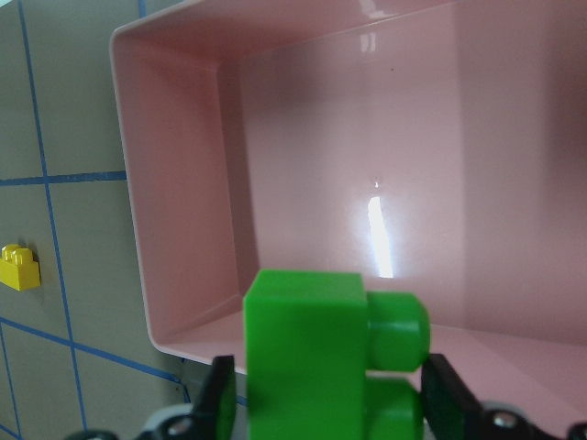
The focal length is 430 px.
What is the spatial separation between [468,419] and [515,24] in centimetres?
24.2

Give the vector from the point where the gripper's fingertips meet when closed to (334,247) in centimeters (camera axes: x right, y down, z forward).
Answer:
(2.0, -3.5, 19.1)

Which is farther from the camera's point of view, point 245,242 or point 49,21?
point 49,21

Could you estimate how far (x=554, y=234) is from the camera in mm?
264

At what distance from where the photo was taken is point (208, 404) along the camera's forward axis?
119 mm

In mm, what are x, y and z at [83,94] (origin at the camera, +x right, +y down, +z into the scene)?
(-254, -150, 511)

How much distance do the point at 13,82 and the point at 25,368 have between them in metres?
0.471

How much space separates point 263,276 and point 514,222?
19.4 centimetres

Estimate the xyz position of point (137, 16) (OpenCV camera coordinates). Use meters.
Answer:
(-0.163, -0.210, 0.439)

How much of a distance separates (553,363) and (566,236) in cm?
7.6

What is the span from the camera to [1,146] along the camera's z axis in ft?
2.114

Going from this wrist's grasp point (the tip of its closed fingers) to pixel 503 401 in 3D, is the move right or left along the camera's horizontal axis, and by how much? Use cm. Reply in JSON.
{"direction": "right", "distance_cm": 9.8}

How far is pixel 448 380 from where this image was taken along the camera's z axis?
5.08 inches

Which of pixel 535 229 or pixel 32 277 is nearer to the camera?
pixel 535 229

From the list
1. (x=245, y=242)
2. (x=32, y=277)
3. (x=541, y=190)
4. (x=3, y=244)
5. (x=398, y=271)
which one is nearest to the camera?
(x=541, y=190)

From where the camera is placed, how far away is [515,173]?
10.68 inches

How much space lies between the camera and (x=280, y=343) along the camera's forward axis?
0.140 meters

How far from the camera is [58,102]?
0.542 m

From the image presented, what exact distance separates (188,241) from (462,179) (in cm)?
22.4

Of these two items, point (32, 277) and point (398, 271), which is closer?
point (398, 271)

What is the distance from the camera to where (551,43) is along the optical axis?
250 millimetres

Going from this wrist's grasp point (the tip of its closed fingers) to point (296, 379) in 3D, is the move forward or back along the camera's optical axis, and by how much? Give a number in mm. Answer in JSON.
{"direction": "back", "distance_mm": 19}

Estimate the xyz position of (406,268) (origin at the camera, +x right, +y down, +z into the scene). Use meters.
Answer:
(0.084, 0.036, 0.320)

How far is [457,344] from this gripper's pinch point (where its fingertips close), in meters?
0.162

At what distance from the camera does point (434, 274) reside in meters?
0.310

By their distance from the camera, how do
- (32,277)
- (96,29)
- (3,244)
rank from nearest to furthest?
(96,29), (32,277), (3,244)
